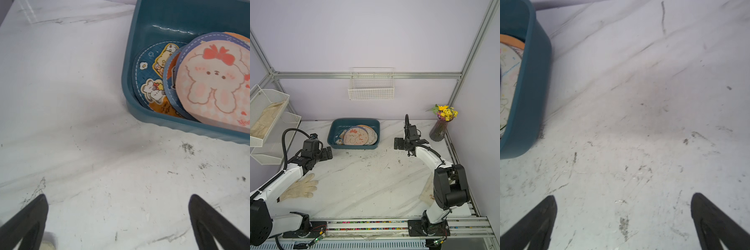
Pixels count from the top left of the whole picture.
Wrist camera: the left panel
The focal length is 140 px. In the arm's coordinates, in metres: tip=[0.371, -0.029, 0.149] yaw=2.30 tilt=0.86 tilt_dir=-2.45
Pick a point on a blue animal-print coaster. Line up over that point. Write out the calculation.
Blue animal-print coaster: pixel (150, 71)
Where the gripper would land: (117, 192)
Offset right in the image ≈ 0.064 m
Offset up in the image ≈ 0.203 m
Image right, in the arm's axes = (cos(yaw), sin(yaw)) = (cos(2.30), sin(2.30)) = (-0.666, 0.746)
Image up, in the arm's axes = (-sin(yaw), cos(yaw)) = (-0.746, -0.666)
Move = offset right · image right + offset up · image up = 0.064 · (-0.666, 0.746) + 0.203 · (-0.746, -0.666) = (-0.194, -0.087) m
Target = tip + move = (0.371, -0.029) + (-0.194, -0.087) = (0.177, -0.116) m
Distance to move = √((-0.194)² + (-0.087)²) = 0.213 m
Lined up before moving (within 0.02 m)? 0.213 ≥ 0.02, so no
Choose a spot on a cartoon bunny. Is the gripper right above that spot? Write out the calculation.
Cartoon bunny: pixel (226, 87)
Where the gripper would land: (117, 192)
Offset right in the image ≈ 0.179 m
Offset up in the image ≈ 0.150 m
Image right, in the arm's axes = (cos(yaw), sin(yaw)) = (cos(2.30), sin(2.30)) = (-0.666, 0.746)
Image up, in the arm's axes = (-sin(yaw), cos(yaw)) = (-0.746, -0.666)
Move = offset right · image right + offset up · image up = 0.179 · (-0.666, 0.746) + 0.150 · (-0.746, -0.666) = (-0.231, 0.034) m
Target = tip + move = (0.371, -0.029) + (-0.231, 0.034) = (0.140, 0.005) m
Distance to move = √((-0.231)² + 0.034²) = 0.233 m
Lined up (within 0.02 m)? 0.233 ≥ 0.02, so no
